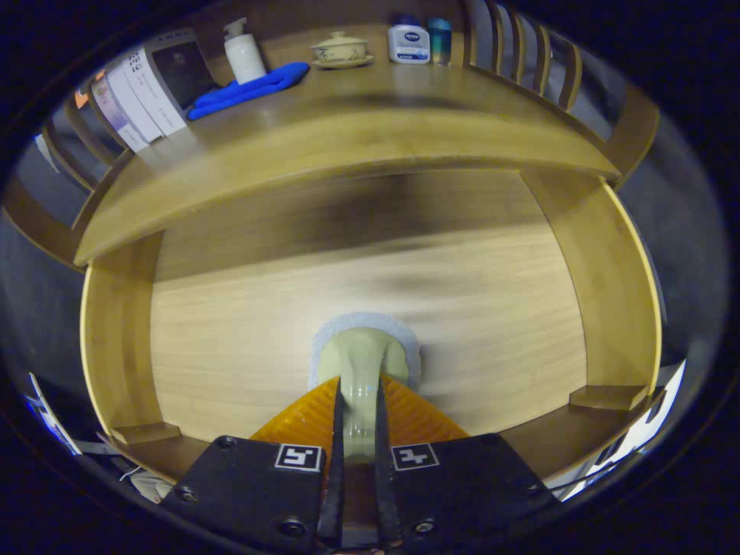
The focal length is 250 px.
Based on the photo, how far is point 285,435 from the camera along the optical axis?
0.238 feet

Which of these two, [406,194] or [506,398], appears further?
[406,194]

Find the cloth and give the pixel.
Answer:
(247,89)

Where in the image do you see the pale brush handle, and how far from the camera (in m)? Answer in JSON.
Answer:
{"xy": [362, 361], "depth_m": 0.134}

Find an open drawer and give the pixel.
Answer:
(116, 339)

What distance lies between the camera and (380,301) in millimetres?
198

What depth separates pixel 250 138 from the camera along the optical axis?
0.443 ft

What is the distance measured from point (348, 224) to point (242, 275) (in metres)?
0.116

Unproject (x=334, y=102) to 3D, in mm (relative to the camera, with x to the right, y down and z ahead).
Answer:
(-26, -159, 146)

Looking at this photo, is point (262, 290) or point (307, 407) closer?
point (307, 407)

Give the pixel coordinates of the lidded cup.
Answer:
[341,50]

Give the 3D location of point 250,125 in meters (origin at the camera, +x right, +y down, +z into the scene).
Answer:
(-0.094, -0.141, 0.144)

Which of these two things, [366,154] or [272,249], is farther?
[272,249]

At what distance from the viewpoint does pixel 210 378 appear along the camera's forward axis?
18.0cm

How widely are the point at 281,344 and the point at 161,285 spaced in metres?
0.191

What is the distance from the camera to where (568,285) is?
185 mm

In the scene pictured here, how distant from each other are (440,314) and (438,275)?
0.038 m

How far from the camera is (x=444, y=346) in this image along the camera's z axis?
17.8 centimetres

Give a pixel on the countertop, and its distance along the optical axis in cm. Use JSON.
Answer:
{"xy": [355, 116], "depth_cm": 13.5}

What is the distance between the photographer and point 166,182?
0.423ft

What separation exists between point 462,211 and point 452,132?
0.108 meters

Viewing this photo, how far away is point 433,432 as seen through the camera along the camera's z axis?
0.077 meters
